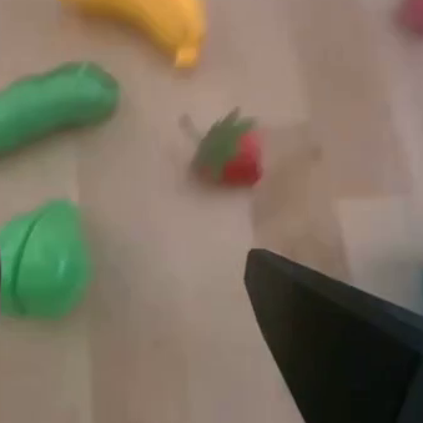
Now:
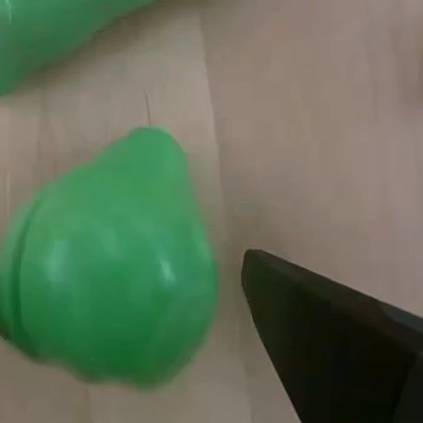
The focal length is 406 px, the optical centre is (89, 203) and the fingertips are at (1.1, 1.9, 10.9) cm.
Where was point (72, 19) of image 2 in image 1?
[6, 137]
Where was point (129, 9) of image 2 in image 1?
[34, 136]
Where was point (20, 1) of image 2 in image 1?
out of view
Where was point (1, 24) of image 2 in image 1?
out of view
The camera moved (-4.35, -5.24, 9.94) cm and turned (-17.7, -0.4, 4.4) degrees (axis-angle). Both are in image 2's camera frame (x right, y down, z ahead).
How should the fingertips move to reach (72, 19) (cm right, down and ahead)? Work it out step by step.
Match in image 1: (6, 137)
Lens distortion: small
Corrected for the turn = (6, 137) rotated by (17.7, 0.4, -4.4) degrees = (-10, 5)
Parallax in x = -10 - 72 = -82 px
Pixels from centre = -10 - 89 = -99 px
Depth = (focal length * move right - pixels from centre * move ahead) / parallax = (406 * (-4.35) - (-99) * 9.94) / (-82) = (-1766.1 - (-984.06)) / (-82) = -782.04 / (-82) = 9.5 cm
Right of the camera = (x - centre x) * depth / focal length = (72 - 89) * 9.5 / 406 = -0.4 cm
Down from the camera = (y - centre y) * depth / focal length = (19 - 203) * 9.5 / 406 = -4.3 cm
From the fingertips = (right, down, depth) - fingertips = (-0.4, -4.3, 9.5) - (1.1, 1.9, 10.9) = (-1.5, -6.2, -1.4) cm
If I closed now, would that point be between the fingertips? no
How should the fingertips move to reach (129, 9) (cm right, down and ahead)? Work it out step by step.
Match in image 1: (34, 136)
Lens distortion: small
Corrected for the turn = (34, 136) rotated by (17.7, 0.4, -4.4) degrees = (21, 1)
Parallax in x = 21 - 129 = -108 px
Pixels from centre = 21 - 89 = -68 px
Depth = (focal length * move right - pixels from centre * move ahead) / parallax = (406 * (-4.35) - (-68) * 9.94) / (-108) = (-1766.1 - (-675.92)) / (-108) = -1090.18 / (-108) = 10.1 cm
Right of the camera = (x - centre x) * depth / focal length = (129 - 89) * 10.1 / 406 = 1.0 cm
Down from the camera = (y - centre y) * depth / focal length = (9 - 203) * 10.1 / 406 = -4.8 cm
From the fingertips = (right, down, depth) - fingertips = (1.0, -4.8, 10.1) - (1.1, 1.9, 10.9) = (-0.1, -6.7, -0.8) cm
If I closed now, would that point be between the fingertips? no
